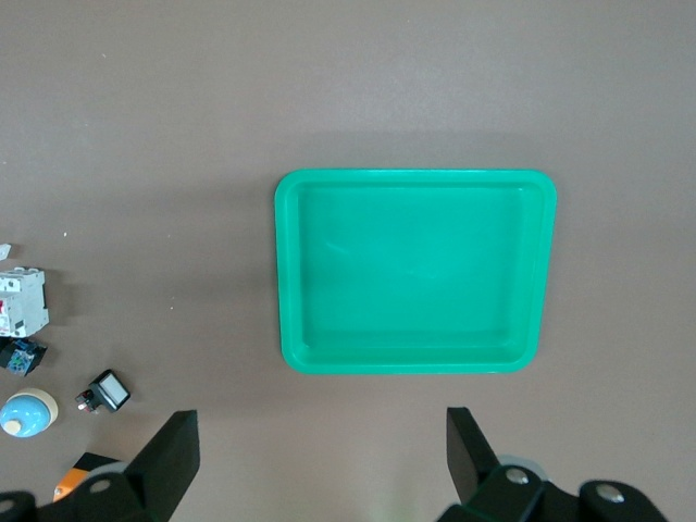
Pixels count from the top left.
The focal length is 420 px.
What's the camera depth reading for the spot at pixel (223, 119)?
That's 49.1 cm.

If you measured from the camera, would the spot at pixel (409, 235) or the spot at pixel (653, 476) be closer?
That would be the spot at pixel (409, 235).

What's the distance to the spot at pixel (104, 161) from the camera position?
50.4 cm from the camera.

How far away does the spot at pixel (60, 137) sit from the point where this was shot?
I'd estimate 49.6 cm.

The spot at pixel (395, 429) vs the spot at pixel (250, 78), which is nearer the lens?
Looks like the spot at pixel (250, 78).

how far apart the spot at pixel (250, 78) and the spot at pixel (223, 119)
About 5.6 cm, straight-line.

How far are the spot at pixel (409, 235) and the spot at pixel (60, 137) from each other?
Just about 43.6 cm.

